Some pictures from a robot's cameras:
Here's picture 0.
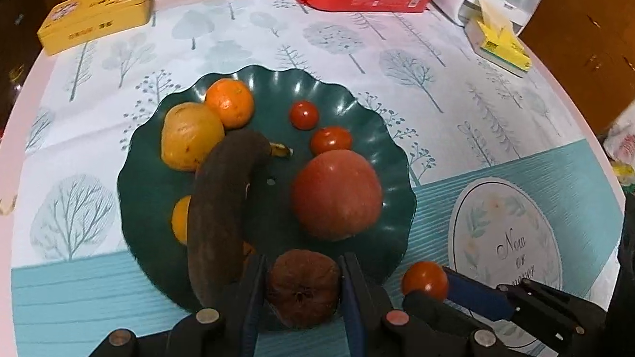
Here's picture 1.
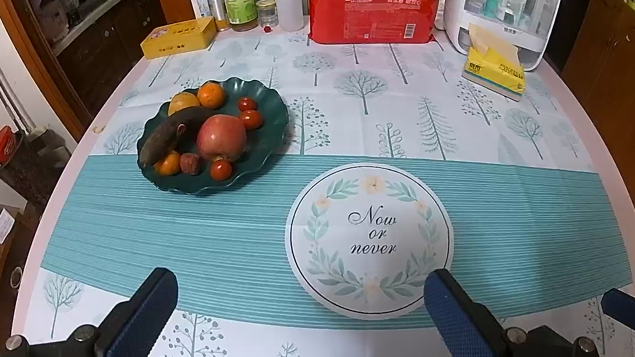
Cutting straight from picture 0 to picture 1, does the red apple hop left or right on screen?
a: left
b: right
a
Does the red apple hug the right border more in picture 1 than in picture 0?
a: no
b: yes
a
